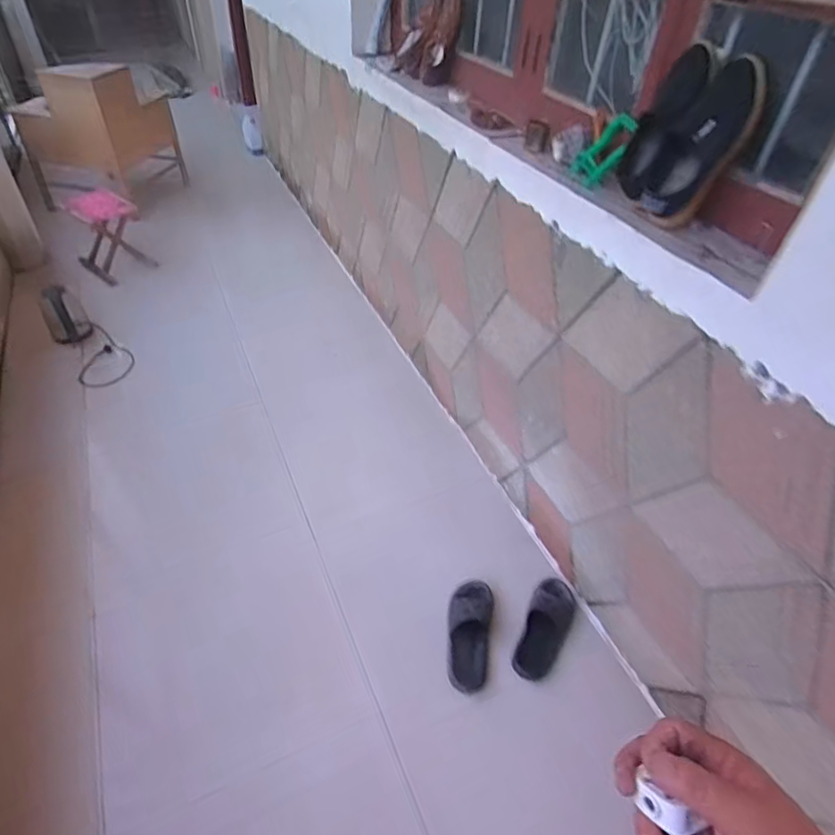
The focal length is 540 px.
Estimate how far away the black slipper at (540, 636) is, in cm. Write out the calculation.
Edges: (562, 580), (529, 681)
True span across the line of sight: about 26.7 cm
Span in pixels = sqrt((562 - 529)^2 + (681 - 580)^2) = 106 px
Distance from the camera = focal length * true span / span in pixels = 540 * 26.7 / 106 = 136.0 cm
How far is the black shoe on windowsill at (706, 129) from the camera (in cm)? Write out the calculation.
Edges: (756, 55), (640, 211)
True span across the line of sight: about 34.4 cm
Span in pixels = sqrt((756 - 640)^2 + (211 - 55)^2) = 194 px
Distance from the camera = focal length * true span / span in pixels = 540 * 34.4 / 194 = 95.8 cm
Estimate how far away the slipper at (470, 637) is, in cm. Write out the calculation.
Edges: (474, 580), (463, 693)
True span across the line of sight: about 28.3 cm
Span in pixels = sqrt((474 - 463)^2 + (693 - 580)^2) = 114 px
Distance from the camera = focal length * true span / span in pixels = 540 * 28.3 / 114 = 134.1 cm
